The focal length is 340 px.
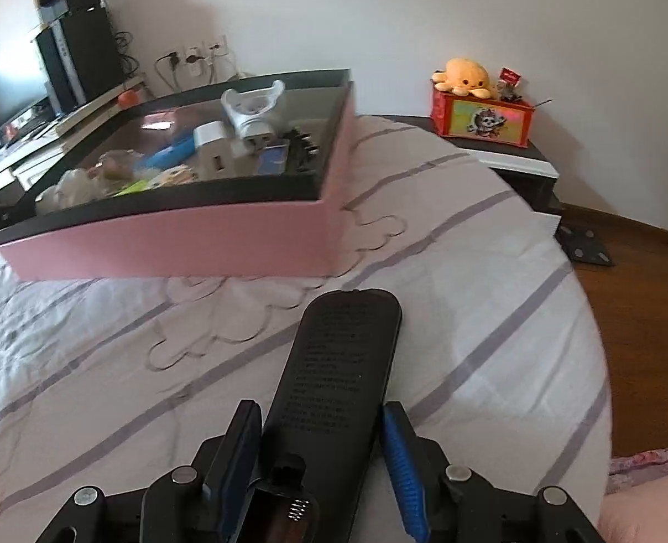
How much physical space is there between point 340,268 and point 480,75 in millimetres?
1051

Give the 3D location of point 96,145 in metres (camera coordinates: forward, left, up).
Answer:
(0.298, 0.261, 0.155)

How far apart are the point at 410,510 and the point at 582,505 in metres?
0.087

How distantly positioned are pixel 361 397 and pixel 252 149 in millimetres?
235

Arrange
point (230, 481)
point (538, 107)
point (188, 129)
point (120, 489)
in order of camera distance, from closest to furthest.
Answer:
point (230, 481)
point (120, 489)
point (188, 129)
point (538, 107)

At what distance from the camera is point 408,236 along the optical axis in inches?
7.58

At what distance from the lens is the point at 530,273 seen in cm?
16.8

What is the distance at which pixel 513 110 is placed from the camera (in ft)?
3.033

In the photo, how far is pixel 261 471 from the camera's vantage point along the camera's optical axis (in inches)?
3.76

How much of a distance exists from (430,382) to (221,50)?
4.395ft

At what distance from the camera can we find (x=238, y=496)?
7.1 centimetres

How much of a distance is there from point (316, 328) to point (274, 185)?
0.064m

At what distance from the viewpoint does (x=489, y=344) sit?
0.138 meters

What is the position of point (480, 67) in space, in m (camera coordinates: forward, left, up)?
(0.881, -0.465, 0.671)

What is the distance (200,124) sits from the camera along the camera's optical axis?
0.343 metres

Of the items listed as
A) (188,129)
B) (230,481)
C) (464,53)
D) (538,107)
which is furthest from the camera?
(538,107)

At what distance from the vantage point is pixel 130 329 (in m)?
0.161

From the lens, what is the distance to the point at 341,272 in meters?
0.175

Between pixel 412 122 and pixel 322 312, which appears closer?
pixel 322 312

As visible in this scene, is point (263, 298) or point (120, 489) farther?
point (263, 298)

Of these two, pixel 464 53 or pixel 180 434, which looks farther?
pixel 464 53

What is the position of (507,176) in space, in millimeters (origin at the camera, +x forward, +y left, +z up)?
(957, -545, 319)

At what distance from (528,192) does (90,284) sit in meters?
1.161
